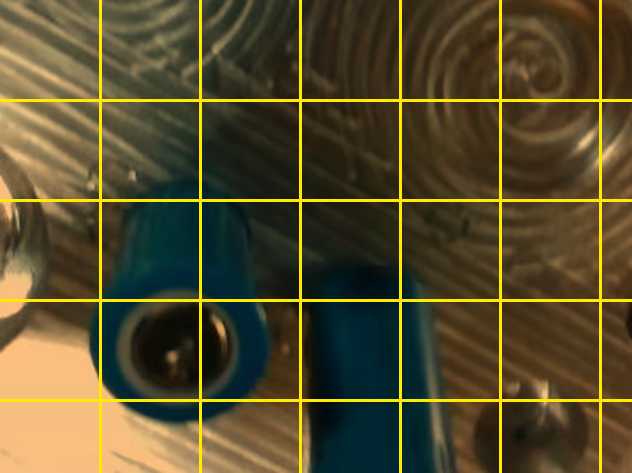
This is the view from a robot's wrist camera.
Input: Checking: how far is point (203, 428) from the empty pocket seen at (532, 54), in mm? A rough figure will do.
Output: roughly 72 millimetres
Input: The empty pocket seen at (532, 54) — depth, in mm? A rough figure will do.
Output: roughly 152 millimetres
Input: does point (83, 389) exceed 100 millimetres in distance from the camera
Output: yes
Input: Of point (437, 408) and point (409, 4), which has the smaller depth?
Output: point (437, 408)
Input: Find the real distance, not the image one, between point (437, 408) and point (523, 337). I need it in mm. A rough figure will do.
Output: roughly 46 millimetres
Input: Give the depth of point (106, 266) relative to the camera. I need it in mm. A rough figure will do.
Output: roughly 151 millimetres
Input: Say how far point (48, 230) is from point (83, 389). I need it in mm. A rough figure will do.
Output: roughly 24 millimetres
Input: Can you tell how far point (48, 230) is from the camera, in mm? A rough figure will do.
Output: roughly 149 millimetres
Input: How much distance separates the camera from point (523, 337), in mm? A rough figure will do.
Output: roughly 161 millimetres
